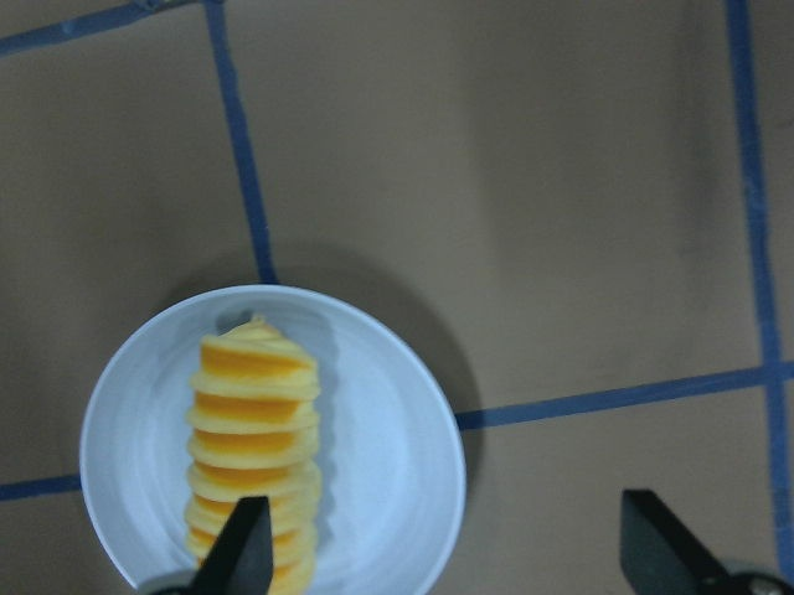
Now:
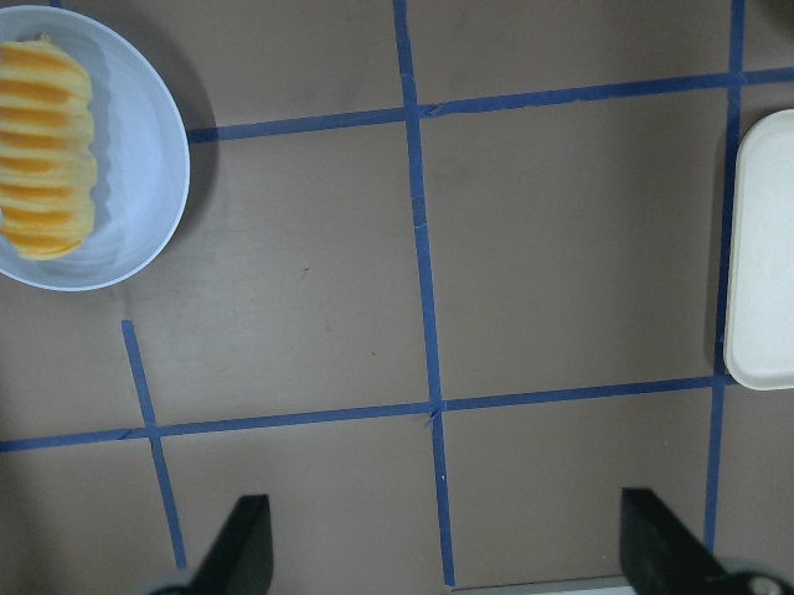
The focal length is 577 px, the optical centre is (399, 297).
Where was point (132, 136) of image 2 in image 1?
[366, 432]
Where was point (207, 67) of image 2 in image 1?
[472, 335]
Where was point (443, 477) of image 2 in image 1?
out of view
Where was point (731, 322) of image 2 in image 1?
out of view
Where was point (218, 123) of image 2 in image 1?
[486, 404]
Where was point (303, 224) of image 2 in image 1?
[610, 534]
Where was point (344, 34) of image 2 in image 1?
[671, 276]
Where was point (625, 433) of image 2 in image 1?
out of view
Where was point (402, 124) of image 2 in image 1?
[758, 390]
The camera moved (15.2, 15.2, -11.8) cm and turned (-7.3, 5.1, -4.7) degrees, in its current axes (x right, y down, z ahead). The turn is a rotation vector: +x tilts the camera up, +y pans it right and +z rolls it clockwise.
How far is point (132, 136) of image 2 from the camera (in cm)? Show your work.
Same point in image 1: (366, 432)
Lens distortion: small
Corrected for the turn = (366, 432) rotated by (7.3, -5.1, 4.7) degrees = (307, 352)
Shift in y = 352 - 136 = 216 px
Pixels from centre = 352 - 297 = 55 px
Depth = (focal length * move down - pixels from centre * move ahead) / shift = (577 * 15.2 - 55 * (-11.8)) / 216 = (8770.4 - (-649)) / 216 = 9419.4 / 216 = 43.6 cm
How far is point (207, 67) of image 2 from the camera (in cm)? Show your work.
Same point in image 1: (472, 335)
Lens distortion: small
Corrected for the turn = (472, 335) rotated by (7.3, -5.1, 4.7) degrees = (420, 265)
Shift in x = 420 - 207 = 213 px
Pixels from centre = 420 - 399 = 21 px
Depth = (focal length * move right - pixels from centre * move ahead) / shift = (577 * 15.2 - 21 * (-11.8)) / 213 = (8770.4 - (-247.8)) / 213 = 9018.2 / 213 = 42.3 cm
